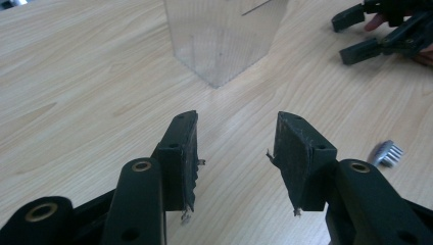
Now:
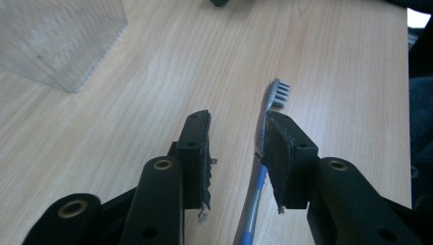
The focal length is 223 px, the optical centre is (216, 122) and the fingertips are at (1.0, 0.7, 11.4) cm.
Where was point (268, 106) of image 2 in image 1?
[376, 160]
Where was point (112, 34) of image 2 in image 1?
[255, 57]
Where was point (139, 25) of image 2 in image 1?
[276, 57]
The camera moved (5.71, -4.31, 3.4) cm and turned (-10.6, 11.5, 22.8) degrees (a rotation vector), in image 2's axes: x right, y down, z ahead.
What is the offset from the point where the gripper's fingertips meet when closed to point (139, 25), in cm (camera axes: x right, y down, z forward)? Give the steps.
Same point in image 1: (276, 57)
Lens distortion: small
Without the rotation = (276, 57) rotated by (10.6, -11.5, -22.8) degrees = (194, 1)
Parallax in x = 194 - 139 = 55 px
Pixels from centre = 194 - 216 = -22 px
Depth = (focal length * move right - pixels from centre * move ahead) / parallax = (223 * 5.71 - (-22) * 3.4) / 55 = (1273.33 - (-74.8)) / 55 = 1348.13 / 55 = 24.5 cm
Right of the camera ≈ -8.5 cm
Down from the camera ≈ -10.8 cm
Offset = (right, down, depth) - fingertips = (-8.5, -10.8, 24.5) - (1.0, 0.7, 11.4) = (-9.5, -11.5, 13.1) cm
Would closing now pinch that exact spot? no
